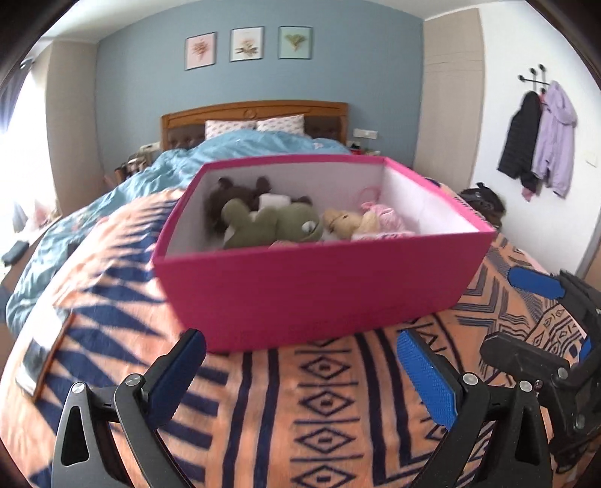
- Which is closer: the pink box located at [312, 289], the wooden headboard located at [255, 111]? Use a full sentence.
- Between the pink box located at [312, 289] and the wooden headboard located at [255, 111], the one closer to the camera is the pink box.
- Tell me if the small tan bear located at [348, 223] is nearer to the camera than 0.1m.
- No.
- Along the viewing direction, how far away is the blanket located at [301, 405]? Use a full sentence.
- The blanket located at [301, 405] sits 0.153m from the camera.
